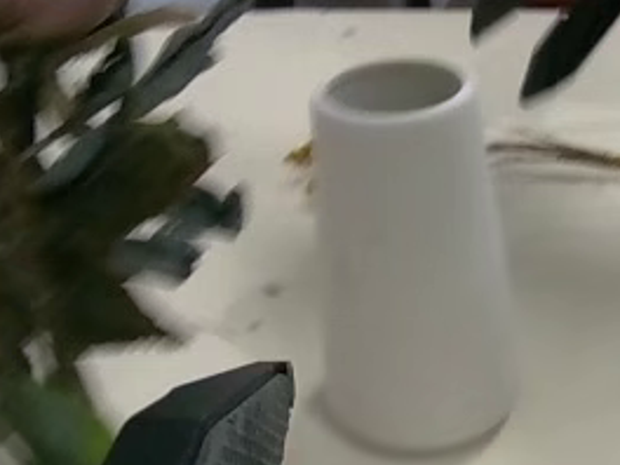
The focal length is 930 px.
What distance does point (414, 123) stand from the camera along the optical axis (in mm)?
310

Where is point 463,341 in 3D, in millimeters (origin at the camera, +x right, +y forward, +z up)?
(58, 347, -41)

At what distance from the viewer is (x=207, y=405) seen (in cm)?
8.3

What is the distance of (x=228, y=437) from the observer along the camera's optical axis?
79mm

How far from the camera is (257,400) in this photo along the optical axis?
93 millimetres

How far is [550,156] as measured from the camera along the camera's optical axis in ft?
1.91

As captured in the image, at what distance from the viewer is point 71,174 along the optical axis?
149 mm

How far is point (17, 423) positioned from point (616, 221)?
0.41 metres

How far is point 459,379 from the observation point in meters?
0.35

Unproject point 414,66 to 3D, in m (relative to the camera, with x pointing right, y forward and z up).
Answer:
(0.038, 0.338, 0.059)

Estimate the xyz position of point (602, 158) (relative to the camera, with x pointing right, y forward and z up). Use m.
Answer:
(0.181, 0.565, 0.047)

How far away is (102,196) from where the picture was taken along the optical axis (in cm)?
14.8

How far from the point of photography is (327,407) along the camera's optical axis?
0.41 metres
